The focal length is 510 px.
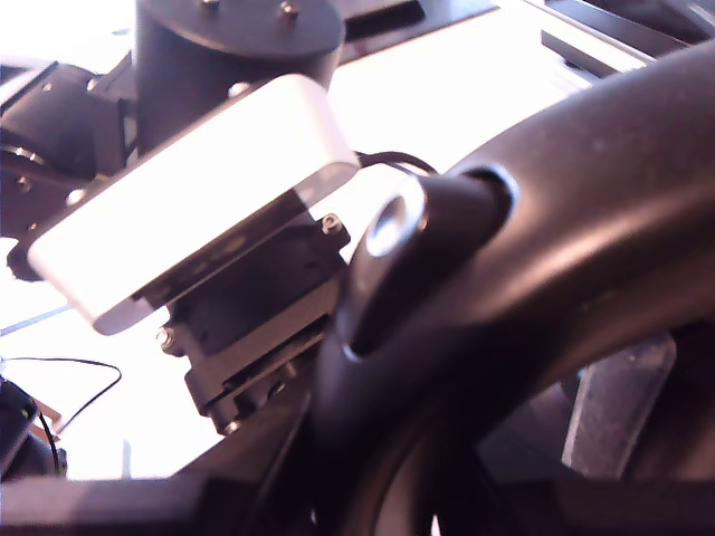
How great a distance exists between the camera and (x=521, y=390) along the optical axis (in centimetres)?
7.4

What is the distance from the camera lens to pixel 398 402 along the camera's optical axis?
0.078m

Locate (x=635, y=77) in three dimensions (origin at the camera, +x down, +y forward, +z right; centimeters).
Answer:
(-2.5, 6.7, 3.6)

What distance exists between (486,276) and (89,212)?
9.1cm

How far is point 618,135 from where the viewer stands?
6.3 cm

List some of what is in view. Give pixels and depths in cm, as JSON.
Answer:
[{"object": "glossy curved handle", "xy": [603, 190], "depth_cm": 6.1}]

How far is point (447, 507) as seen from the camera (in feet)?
0.312

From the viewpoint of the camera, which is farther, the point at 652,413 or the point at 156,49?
the point at 156,49

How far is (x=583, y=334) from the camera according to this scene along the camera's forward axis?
66 mm

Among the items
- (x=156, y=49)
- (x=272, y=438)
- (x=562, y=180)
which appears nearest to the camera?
(x=562, y=180)

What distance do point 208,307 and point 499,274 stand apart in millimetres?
122

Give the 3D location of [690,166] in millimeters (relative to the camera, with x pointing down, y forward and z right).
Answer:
(-12, 58, 37)

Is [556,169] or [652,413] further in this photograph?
[652,413]

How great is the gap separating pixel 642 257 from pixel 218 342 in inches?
5.12

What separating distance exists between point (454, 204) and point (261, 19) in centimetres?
11.8

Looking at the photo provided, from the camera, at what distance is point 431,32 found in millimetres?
763

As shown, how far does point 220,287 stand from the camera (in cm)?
16.8

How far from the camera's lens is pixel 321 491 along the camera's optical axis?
0.091 m
